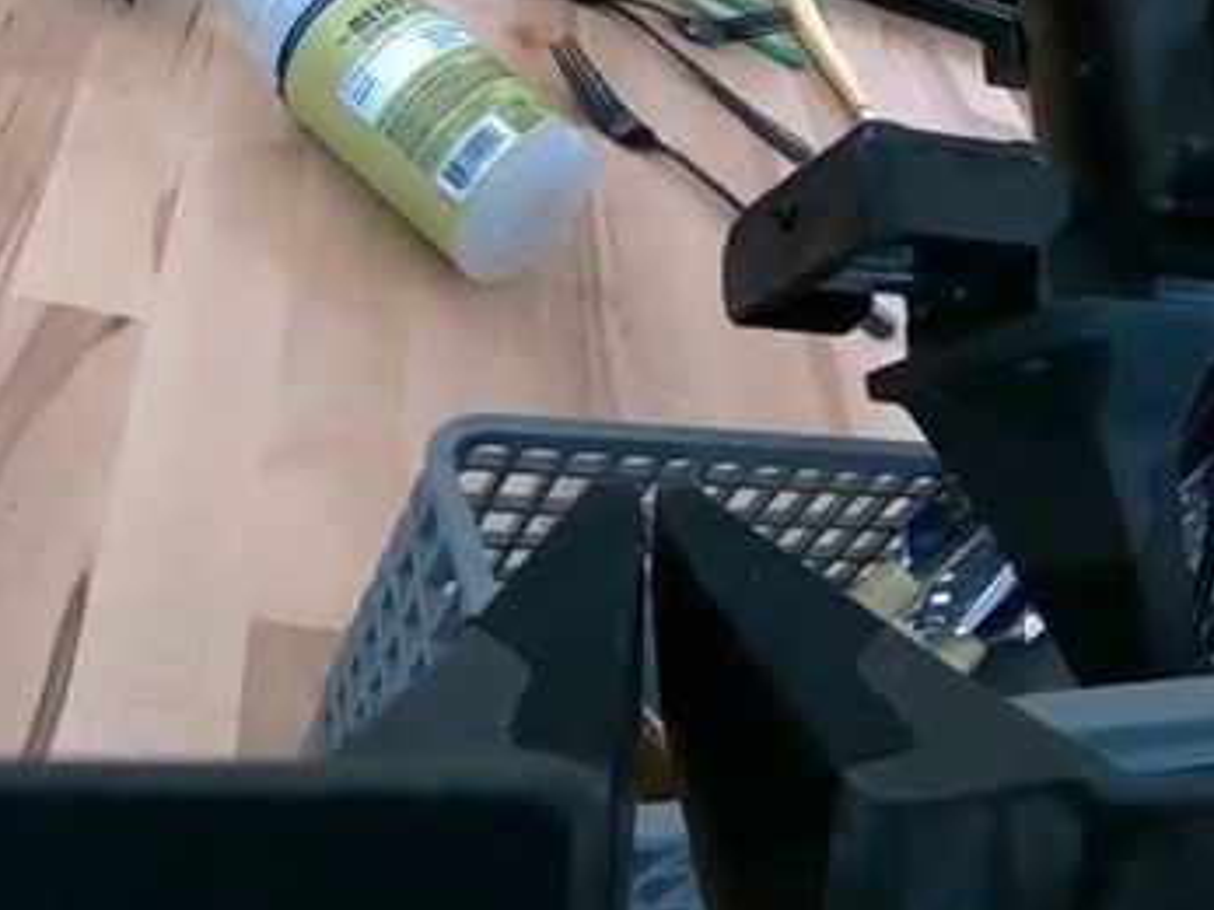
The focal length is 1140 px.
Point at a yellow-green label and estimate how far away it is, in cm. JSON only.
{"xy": [404, 96], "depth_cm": 40.7}
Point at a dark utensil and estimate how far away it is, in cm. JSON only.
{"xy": [613, 117], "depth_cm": 53.6}
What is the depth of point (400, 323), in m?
0.411
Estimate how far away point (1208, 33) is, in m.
0.203
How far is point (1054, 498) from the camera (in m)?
0.196
